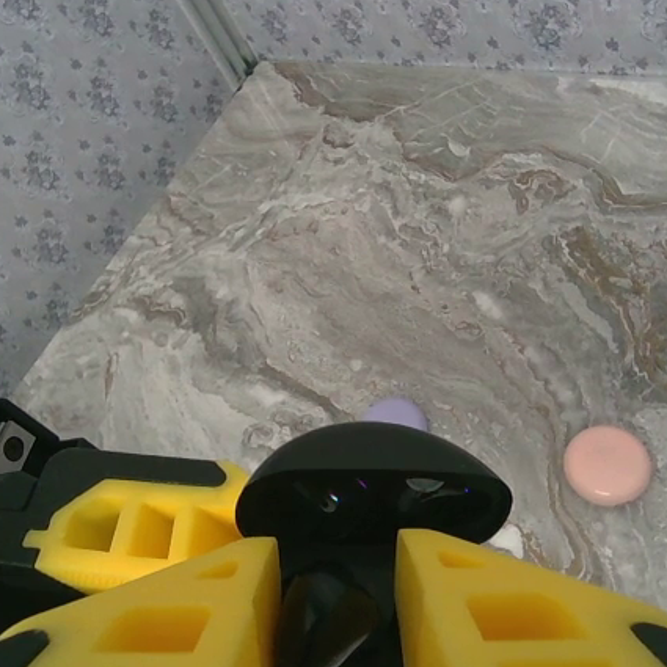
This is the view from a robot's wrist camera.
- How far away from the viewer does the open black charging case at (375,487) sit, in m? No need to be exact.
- Somewhere near 0.10 metres.
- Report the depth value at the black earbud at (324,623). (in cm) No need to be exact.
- Maybe 8 centimetres.
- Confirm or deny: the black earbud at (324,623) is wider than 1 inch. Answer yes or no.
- no
